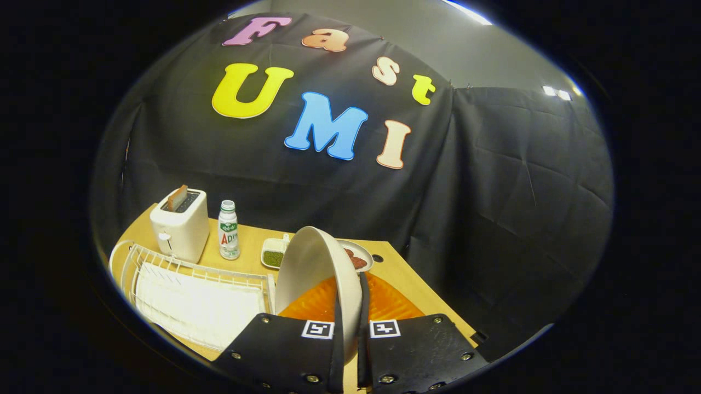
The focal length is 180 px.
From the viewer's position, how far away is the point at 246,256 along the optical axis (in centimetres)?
45.0

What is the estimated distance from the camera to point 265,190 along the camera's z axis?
2.284 feet

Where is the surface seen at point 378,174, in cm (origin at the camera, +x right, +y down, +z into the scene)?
(12.1, -17.1, 89.6)

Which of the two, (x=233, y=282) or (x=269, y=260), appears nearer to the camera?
(x=233, y=282)

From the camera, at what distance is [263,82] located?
481 millimetres

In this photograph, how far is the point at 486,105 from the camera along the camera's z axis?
68.7 cm

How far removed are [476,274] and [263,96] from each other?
1.395 m

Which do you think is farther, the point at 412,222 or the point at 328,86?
the point at 412,222

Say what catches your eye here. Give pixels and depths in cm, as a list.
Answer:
- table [408,273]: 63.5 cm

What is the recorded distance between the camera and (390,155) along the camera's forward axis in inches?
34.83

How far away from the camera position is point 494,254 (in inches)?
26.13

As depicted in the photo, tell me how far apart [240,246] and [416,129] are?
1040 mm

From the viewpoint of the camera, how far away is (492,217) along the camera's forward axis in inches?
28.09

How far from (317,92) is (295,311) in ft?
2.688

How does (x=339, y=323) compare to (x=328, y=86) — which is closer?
(x=339, y=323)

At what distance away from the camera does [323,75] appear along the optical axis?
574 millimetres

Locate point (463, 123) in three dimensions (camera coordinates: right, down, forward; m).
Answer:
(0.671, -0.569, 0.850)

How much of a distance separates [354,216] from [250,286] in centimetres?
66.2
